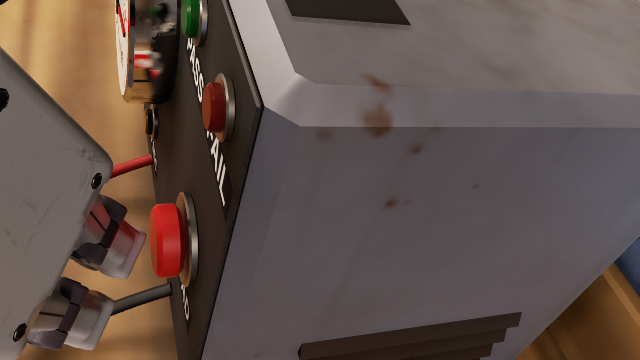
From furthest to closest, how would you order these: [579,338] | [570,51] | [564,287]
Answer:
[579,338], [564,287], [570,51]

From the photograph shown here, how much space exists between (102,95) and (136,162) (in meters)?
0.107

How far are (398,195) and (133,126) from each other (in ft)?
0.991

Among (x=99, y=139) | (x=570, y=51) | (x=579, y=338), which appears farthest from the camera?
(x=99, y=139)

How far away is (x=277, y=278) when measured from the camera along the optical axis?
0.686 feet

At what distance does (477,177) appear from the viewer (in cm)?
19.8

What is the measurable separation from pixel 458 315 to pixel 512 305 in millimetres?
31

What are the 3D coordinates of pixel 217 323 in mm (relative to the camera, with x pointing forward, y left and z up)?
(233, 41, -57)

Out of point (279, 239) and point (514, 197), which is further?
point (514, 197)

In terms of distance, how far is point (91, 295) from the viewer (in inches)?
8.70

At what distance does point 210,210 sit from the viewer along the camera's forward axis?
21.8 cm

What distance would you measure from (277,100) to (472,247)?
11.5 cm

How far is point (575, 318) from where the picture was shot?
38.4 centimetres

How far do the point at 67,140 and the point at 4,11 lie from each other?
1.461 ft

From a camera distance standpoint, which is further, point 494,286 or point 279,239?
point 494,286

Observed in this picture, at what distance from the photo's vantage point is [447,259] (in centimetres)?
23.5

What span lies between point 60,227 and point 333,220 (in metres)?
0.086

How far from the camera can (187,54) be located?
25.0 centimetres

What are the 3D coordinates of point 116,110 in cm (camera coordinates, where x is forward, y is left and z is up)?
(44.8, 15.5, 5.3)

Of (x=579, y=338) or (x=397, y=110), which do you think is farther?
(x=579, y=338)

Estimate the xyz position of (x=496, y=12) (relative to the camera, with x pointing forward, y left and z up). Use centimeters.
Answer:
(21.9, -6.6, 6.2)

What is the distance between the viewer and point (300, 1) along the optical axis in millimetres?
185

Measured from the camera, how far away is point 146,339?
0.328 metres
